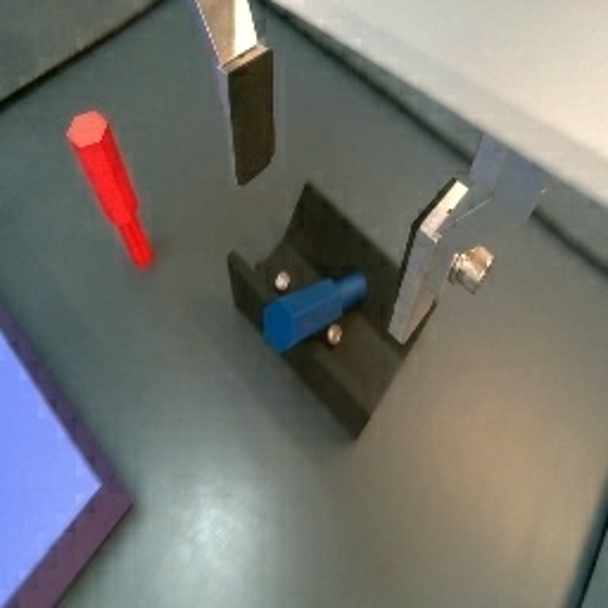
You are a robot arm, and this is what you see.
The Euclidean distance from the surface at (336, 426) to the surface at (374, 51) measures 210 millimetres.
The Euclidean distance from the surface at (423, 110) to the surface at (46, 426) measures 365 millimetres.
The Euclidean distance from the surface at (295, 157) to the surface at (200, 274) measures 125 millimetres.
Out of the surface at (295, 157) and the surface at (200, 274), closest to the camera is the surface at (200, 274).
Along the camera's viewing axis, the surface at (336, 426) is 260 millimetres out.
